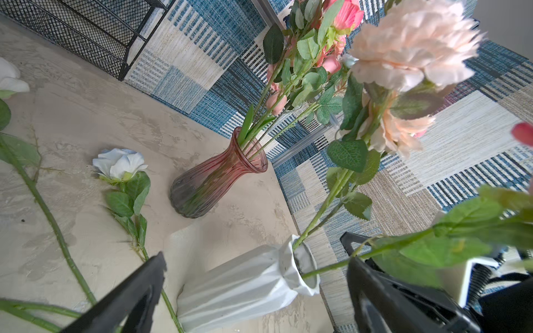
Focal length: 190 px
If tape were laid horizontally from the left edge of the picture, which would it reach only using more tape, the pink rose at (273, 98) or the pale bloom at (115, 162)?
The pink rose.
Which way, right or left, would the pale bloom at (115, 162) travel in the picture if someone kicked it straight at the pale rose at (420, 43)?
Right.
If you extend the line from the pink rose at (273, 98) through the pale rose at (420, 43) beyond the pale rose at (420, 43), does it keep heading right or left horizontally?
Right.
